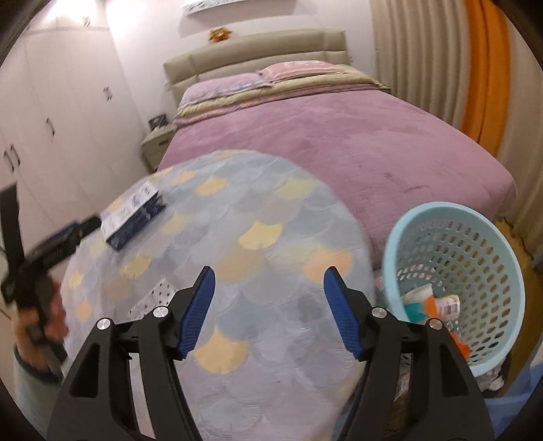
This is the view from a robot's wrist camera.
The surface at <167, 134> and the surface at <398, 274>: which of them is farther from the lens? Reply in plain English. the surface at <167, 134>
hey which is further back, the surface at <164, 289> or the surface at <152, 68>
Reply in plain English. Looks like the surface at <152, 68>.
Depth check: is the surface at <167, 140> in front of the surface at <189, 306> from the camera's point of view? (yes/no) No
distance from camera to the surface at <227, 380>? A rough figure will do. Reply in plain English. The camera is 155 millimeters from the surface at <227, 380>.
